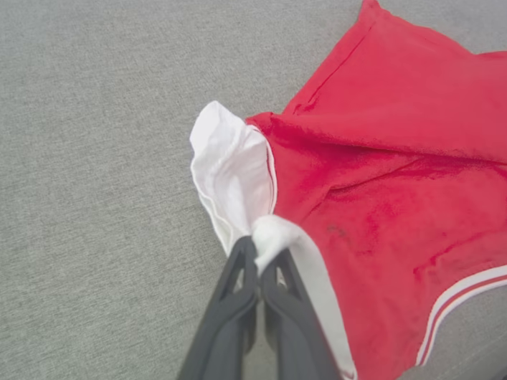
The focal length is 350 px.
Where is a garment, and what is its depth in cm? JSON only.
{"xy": [411, 188], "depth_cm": 26.3}
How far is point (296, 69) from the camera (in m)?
0.31
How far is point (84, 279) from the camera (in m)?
0.20
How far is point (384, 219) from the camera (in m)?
0.25
